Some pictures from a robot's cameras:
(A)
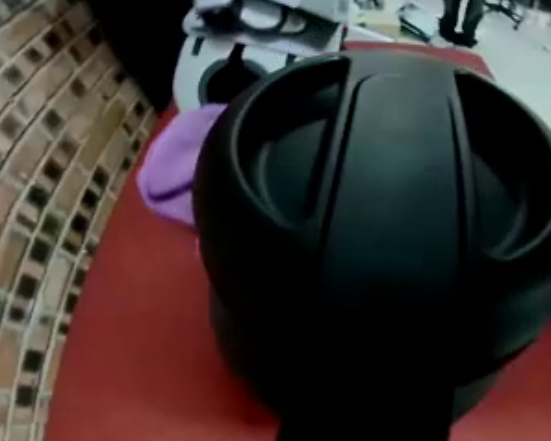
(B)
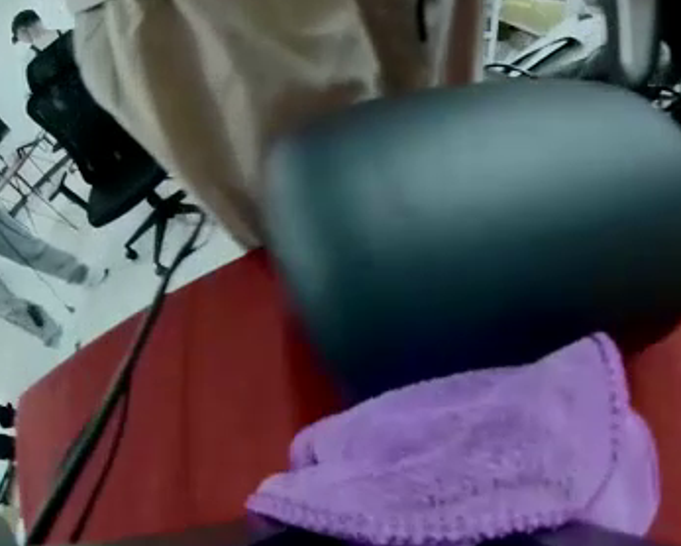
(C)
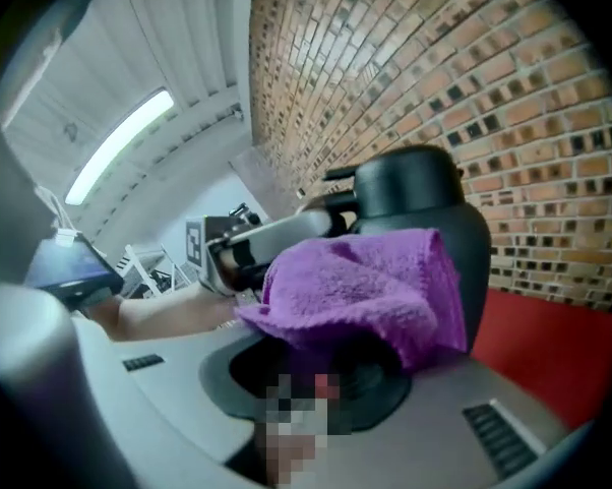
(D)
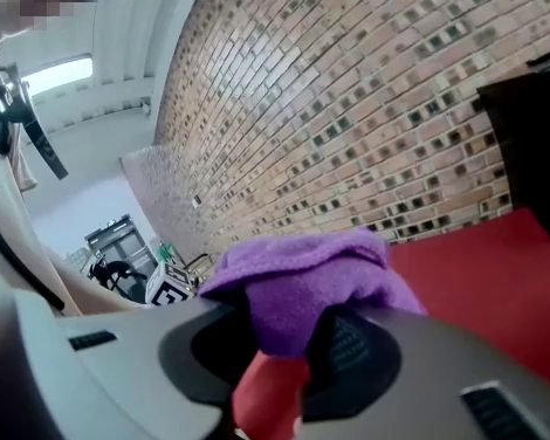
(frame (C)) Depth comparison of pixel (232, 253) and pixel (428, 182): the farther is pixel (232, 253).
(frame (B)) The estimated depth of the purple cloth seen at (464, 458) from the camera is 6 centimetres.
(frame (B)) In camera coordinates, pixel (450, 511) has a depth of 5 centimetres.
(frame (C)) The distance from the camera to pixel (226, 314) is 17 centimetres.
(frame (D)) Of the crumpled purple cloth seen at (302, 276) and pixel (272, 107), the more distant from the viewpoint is pixel (272, 107).
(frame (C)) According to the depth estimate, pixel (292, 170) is 153 centimetres from the camera.
